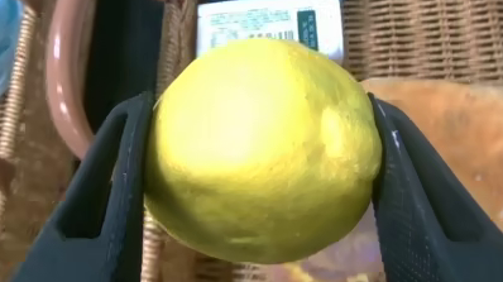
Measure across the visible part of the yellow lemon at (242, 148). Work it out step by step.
Physical span ≈ 6.3 cm
Edges: (146, 142), (381, 159)
Apparent span = √((381 − 146)² + (159 − 142)²) = 236 px
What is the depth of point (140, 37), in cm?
28.9
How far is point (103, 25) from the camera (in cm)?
29.7
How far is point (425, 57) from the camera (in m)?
0.24
